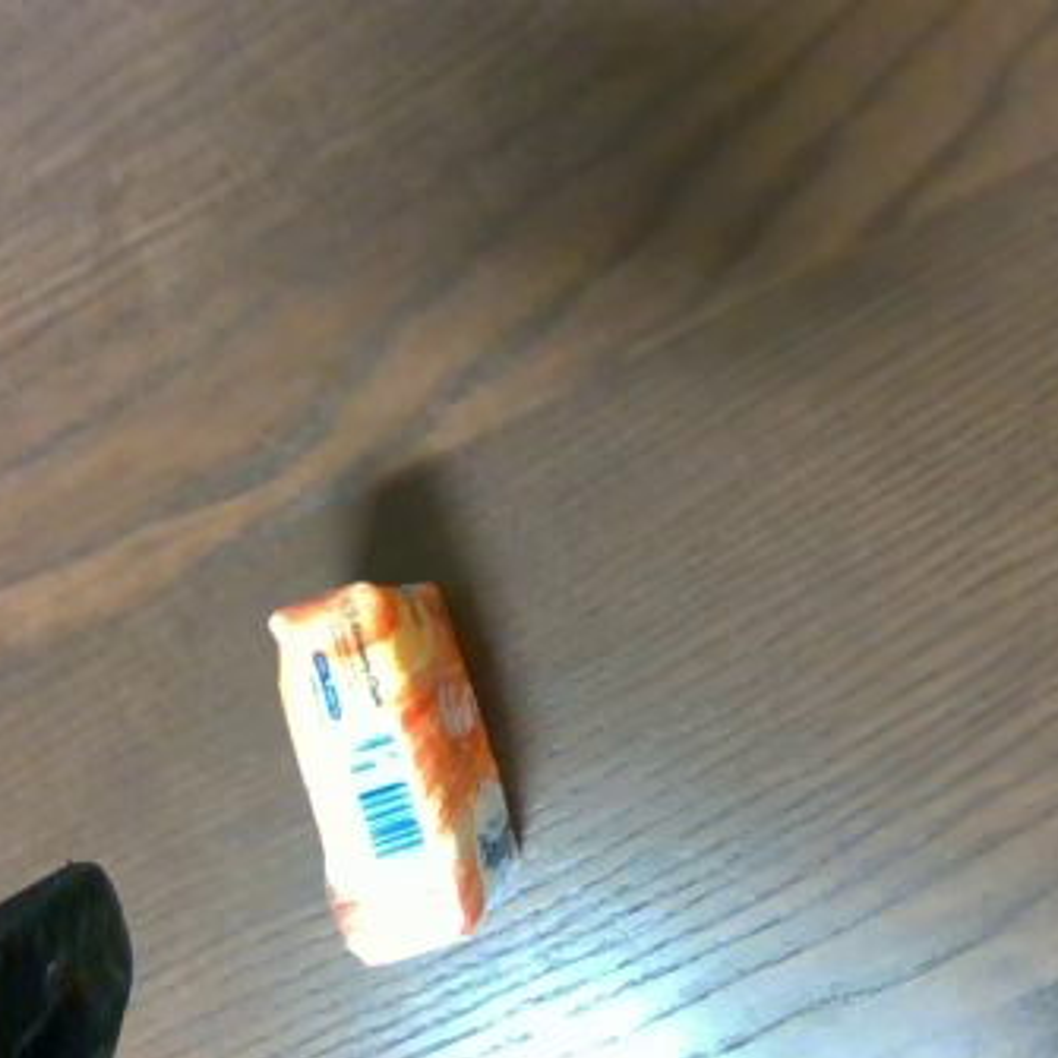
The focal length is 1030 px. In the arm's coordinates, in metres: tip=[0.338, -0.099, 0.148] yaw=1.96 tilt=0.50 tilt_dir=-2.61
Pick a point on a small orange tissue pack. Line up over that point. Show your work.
Small orange tissue pack: pixel (399, 775)
Spot straight below the gripper: (672, 747)
Gap right in the picture ≈ -0.053 m
Gap up in the picture ≈ 0.000 m
Picture right, in the arm's axes = (cos(yaw), sin(yaw)) = (cos(1.96), sin(1.96)) = (-0.379, 0.925)
Picture up, in the arm's axes = (-sin(yaw), cos(yaw)) = (-0.925, -0.379)
Move = gap right × picture right + gap up × picture up = -0.053 × (-0.379, 0.925) + 0.000 × (-0.925, -0.379) = (0.020, -0.049) m
New position = tip + move = (0.338, -0.099) + (0.020, -0.049) = (0.358, -0.148) m
Distance to move = √(0.020² + (-0.049)²) = 0.053 m
Lined up before moving (within 0.02 m)? 0.053 ≥ 0.02, so no
